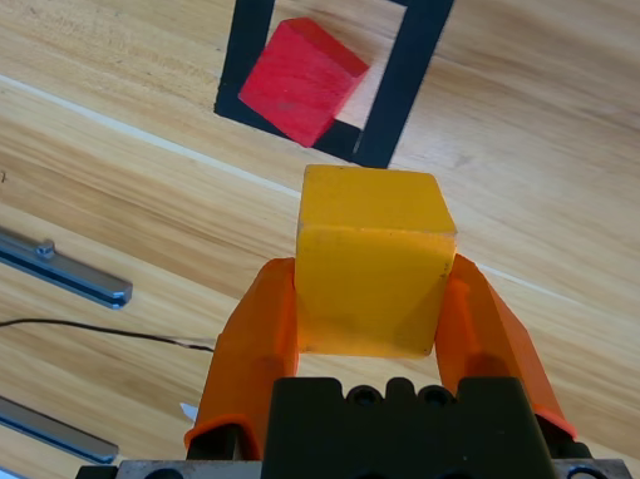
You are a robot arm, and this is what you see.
(1) If this photo were mirrored horizontally, which would appear on the right, the red cube at (308, 79) or the tape square?
Solution: The red cube
(2) A cursor meant for the tape square was placed on the red cube at (308, 79) by mistake. Which direction, as seen in this photo, corrects it: right or left?
Solution: Right
(3) With only the camera's flash lighting them and equally reflective surfaces, which should I tell someone will look dimmer, the yellow cube at (369, 261) or the tape square?
Solution: The tape square
(4) A laser rangefinder at the camera fires one pulse that strikes both the yellow cube at (369, 261) and the tape square. Does the reflection off the yellow cube at (369, 261) come back earlier?
Solution: Yes
